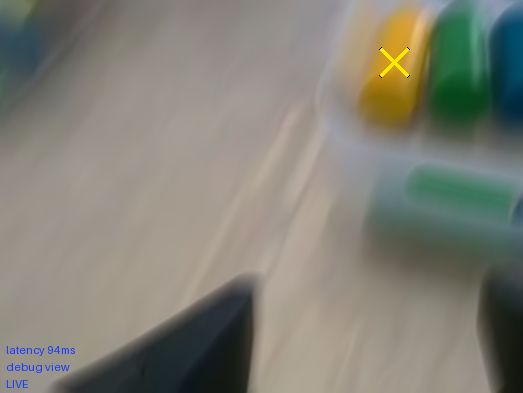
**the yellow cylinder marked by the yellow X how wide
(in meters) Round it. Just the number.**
0.03

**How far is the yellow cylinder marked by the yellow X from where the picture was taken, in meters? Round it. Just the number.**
0.29

